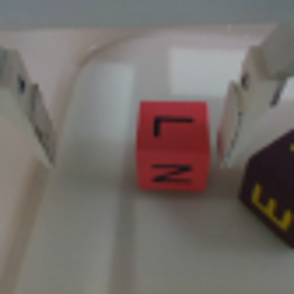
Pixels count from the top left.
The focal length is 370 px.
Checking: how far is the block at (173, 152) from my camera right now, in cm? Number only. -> 17.1
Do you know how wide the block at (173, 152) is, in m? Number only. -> 0.033
